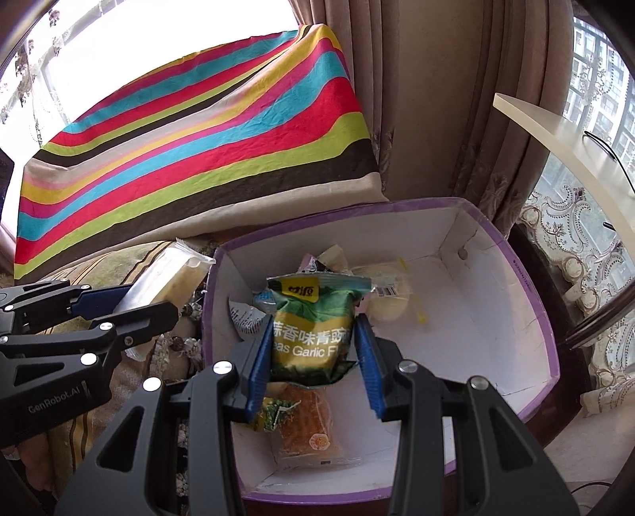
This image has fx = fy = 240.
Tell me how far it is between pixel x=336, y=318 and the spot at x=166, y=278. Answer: approximately 101 millimetres
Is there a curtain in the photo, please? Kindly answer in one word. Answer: Yes
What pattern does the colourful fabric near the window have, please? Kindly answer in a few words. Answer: Multicoloured stripes
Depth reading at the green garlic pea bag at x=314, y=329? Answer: approximately 110 millimetres
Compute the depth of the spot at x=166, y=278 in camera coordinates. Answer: approximately 126 millimetres
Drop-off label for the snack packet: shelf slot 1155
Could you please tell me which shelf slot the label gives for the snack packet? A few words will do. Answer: Shelf slot 1155
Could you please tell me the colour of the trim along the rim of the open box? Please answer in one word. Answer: Purple
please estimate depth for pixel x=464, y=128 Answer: approximately 645 millimetres
